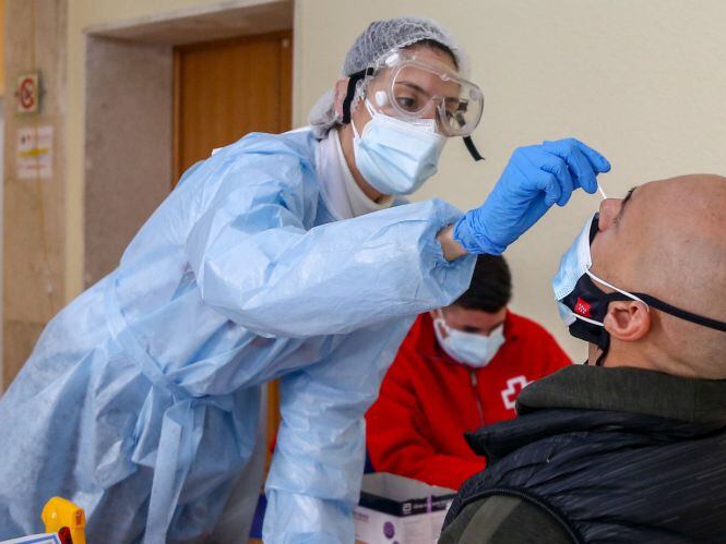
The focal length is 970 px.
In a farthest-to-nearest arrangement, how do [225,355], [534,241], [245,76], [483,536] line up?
[245,76] → [534,241] → [225,355] → [483,536]

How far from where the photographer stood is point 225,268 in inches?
48.3

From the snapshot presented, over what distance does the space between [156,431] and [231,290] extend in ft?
1.58

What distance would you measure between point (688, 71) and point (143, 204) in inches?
104

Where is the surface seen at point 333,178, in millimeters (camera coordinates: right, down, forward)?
(-48, -154, 1600)

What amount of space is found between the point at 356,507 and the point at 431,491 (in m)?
0.14

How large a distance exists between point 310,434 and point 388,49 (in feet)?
2.11

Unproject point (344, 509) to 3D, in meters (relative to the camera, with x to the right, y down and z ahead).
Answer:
(-0.03, 0.40, 1.62)

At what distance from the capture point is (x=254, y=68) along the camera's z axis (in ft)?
13.3

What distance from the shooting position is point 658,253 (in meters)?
0.99

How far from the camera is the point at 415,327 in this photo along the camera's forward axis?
2390 millimetres

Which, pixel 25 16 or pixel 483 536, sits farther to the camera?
pixel 25 16

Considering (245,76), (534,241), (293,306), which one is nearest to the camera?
(293,306)

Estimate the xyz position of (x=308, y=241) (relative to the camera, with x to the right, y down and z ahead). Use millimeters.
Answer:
(-66, -37, 1180)

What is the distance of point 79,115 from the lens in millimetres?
4251

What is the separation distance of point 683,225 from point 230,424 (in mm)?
965

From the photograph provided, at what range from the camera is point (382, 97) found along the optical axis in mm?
1563

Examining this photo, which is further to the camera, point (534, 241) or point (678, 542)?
point (534, 241)

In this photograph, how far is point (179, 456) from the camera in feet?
5.17

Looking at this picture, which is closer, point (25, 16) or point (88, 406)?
point (88, 406)

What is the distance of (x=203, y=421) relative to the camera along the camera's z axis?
1.62 metres

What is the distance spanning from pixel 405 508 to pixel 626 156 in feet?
4.77

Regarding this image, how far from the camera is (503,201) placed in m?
1.09
